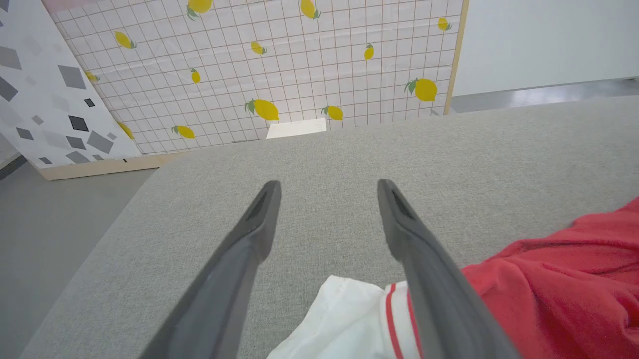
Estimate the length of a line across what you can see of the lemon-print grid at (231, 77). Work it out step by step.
Real span ≈ 123.8 cm
Endpoints: (97, 77), (453, 77)
Apparent span = 453 - 97 = 356 px
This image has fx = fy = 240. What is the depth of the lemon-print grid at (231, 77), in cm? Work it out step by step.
Distance = focal length · real span / apparent span = 240 · 123.8 / 356 = 83.5 cm
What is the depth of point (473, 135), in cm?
34.7
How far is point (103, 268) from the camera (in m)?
0.27
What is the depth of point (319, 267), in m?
0.22
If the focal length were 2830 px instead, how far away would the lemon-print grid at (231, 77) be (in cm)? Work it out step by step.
Distance = focal length · real span / apparent span = 2830 · 123.8 / 356 = 984.1 cm
